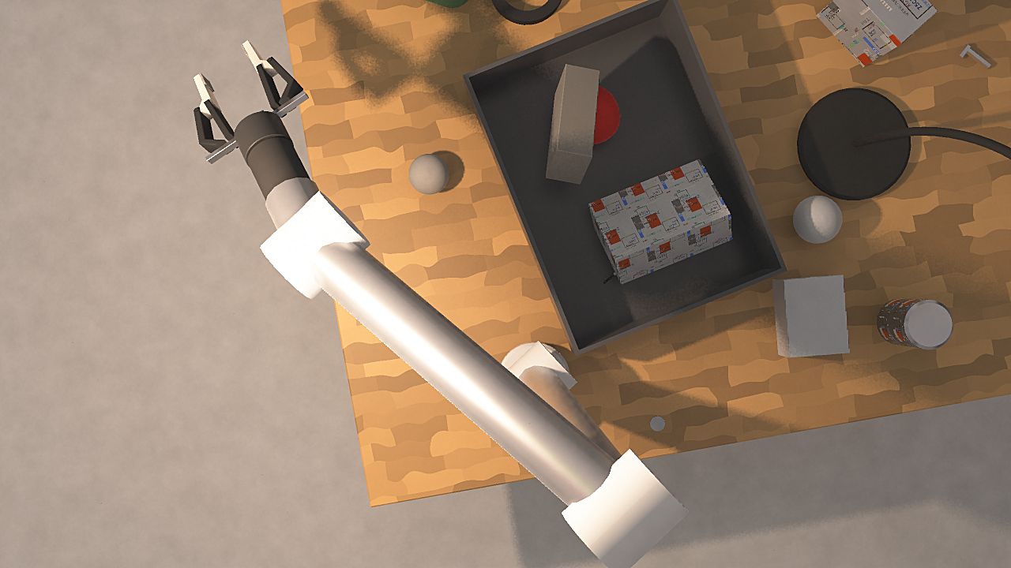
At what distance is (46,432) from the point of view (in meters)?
2.25

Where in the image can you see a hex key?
(974, 56)

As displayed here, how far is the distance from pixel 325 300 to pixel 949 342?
45.41 inches

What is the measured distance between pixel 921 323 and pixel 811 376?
18.4cm

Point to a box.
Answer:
[661,221]

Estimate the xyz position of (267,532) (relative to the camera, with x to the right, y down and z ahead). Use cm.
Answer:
(-46.3, 48.4, 225.5)

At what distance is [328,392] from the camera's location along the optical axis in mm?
2255

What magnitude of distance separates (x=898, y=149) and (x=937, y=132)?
0.935 ft

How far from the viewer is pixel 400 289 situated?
1135 millimetres

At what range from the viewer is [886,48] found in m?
1.54

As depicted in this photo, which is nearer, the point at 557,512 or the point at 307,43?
the point at 307,43

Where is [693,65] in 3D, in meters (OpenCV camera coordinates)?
(0.253, -0.295, 1.560)

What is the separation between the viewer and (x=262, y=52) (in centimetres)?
225.5

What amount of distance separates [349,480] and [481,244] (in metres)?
0.79

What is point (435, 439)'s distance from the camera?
1650 millimetres

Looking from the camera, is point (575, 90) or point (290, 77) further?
point (575, 90)

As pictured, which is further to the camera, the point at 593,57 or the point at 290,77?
the point at 593,57

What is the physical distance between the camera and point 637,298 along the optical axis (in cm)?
164.7

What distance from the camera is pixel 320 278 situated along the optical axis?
1163 mm
